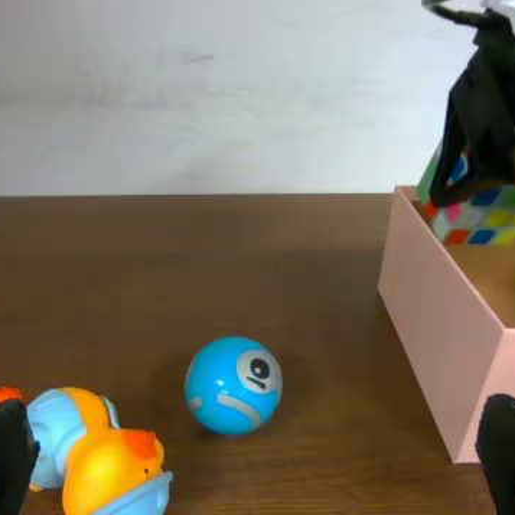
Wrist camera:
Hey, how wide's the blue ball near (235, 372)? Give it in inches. Approximately 2 inches.
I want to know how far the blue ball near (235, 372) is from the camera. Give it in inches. Approximately 10 inches.
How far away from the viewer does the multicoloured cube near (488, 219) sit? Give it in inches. Approximately 13 inches.
